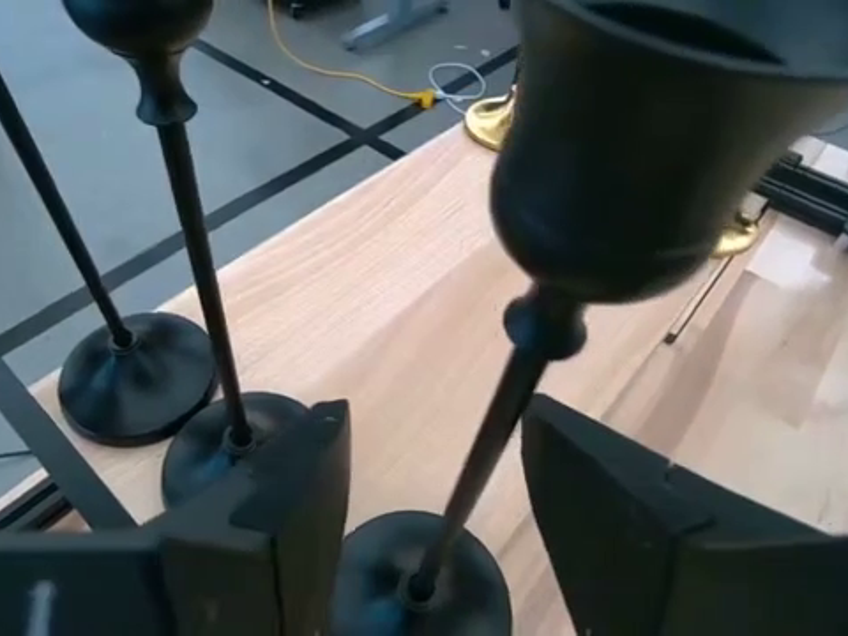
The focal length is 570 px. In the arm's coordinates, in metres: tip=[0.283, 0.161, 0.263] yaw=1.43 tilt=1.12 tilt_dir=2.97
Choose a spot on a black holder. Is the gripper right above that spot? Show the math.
Black holder: at (594, 195)
Spot straight below the gripper: (410, 562)
Error right in the picture ≈ 0.009 m
Error up in the picture ≈ -0.011 m, after correcting for the viewing angle (in raw pixels, the point is above the landing spot)
Picture right, in the arm's axes = (cos(yaw), sin(yaw)) = (cos(1.43), sin(1.43)) = (0.140, 0.990)
Picture up, in the arm's axes = (-sin(yaw), cos(yaw)) = (-0.990, 0.140)
Move = error right × picture right + error up × picture up = 0.009 × (0.140, 0.990) + (-0.011) × (-0.990, 0.140) = (0.012, 0.007) m
New position = tip + move = (0.283, 0.161) + (0.012, 0.007) = (0.295, 0.168) m
Distance to move = √(0.012² + 0.007²) = 0.014 m
Lined up (within 0.02 m)? 0.014 < 0.02, so yes
